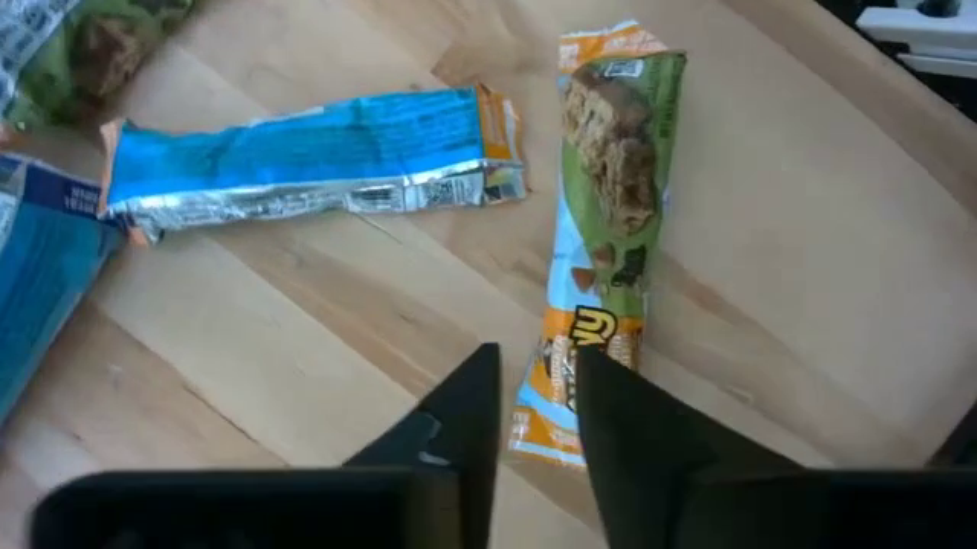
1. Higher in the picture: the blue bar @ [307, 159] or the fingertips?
The blue bar @ [307, 159]
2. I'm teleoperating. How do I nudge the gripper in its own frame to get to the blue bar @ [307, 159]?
Left: 0.067 m; up: 0.038 m; forward: 0.056 m
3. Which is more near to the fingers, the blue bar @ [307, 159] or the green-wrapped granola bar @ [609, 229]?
The green-wrapped granola bar
